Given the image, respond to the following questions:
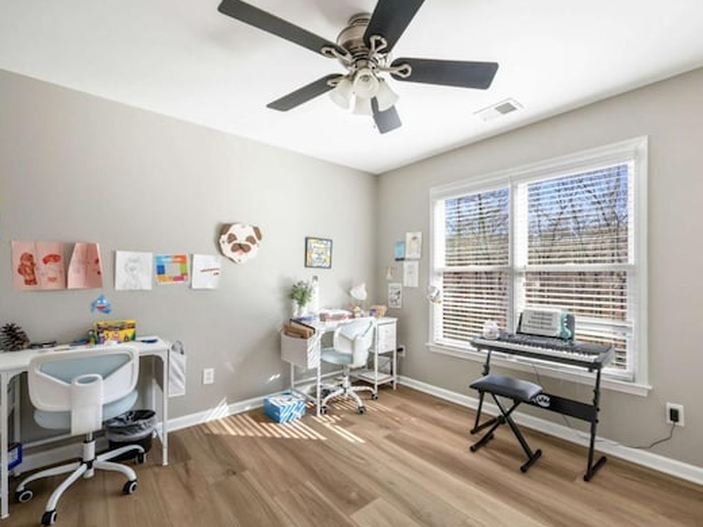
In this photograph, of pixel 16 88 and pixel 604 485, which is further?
pixel 16 88

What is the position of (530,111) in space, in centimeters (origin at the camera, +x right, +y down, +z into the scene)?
(140, -118, 256)

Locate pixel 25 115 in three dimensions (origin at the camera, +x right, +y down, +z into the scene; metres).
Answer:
(-2.09, -0.95, 2.41)

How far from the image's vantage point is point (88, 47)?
208 centimetres

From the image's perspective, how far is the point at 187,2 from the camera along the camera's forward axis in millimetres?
1706

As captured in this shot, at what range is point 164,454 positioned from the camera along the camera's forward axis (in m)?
2.30

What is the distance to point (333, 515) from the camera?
1.77m

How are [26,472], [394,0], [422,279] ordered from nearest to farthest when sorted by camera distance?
[394,0], [26,472], [422,279]

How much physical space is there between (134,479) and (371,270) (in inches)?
113

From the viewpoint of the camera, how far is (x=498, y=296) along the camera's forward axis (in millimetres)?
2975

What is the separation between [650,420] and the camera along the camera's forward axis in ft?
6.72

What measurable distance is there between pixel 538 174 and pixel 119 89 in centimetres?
317

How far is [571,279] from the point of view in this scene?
2505mm

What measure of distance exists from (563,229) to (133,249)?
3.32 m

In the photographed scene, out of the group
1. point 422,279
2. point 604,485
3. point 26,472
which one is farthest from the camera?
point 422,279

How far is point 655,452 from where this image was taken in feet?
6.65

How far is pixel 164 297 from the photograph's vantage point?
112 inches

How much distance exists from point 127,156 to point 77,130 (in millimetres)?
305

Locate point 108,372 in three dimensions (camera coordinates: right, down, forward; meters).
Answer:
(-1.33, 0.61, 1.99)

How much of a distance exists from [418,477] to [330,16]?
2652 mm

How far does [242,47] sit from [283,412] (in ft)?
8.65

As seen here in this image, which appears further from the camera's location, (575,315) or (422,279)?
(422,279)

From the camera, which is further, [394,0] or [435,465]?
[435,465]
